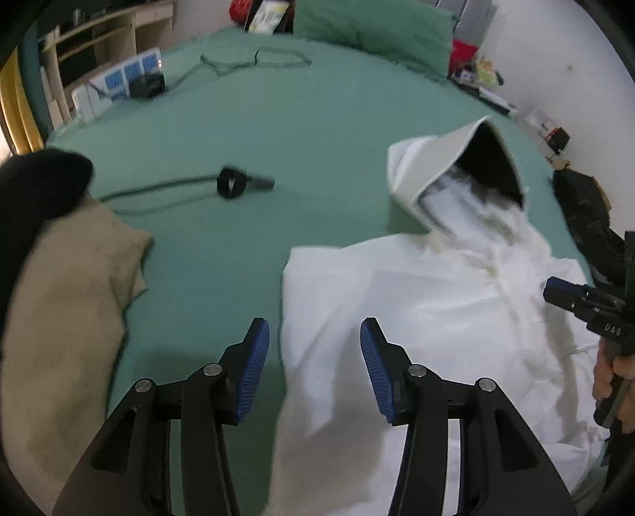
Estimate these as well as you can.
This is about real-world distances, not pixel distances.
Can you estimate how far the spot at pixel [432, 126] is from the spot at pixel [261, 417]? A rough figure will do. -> Around 19 in.
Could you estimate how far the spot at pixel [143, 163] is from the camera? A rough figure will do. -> Around 7 in.
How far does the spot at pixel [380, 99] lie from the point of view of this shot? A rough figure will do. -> Around 14 in.
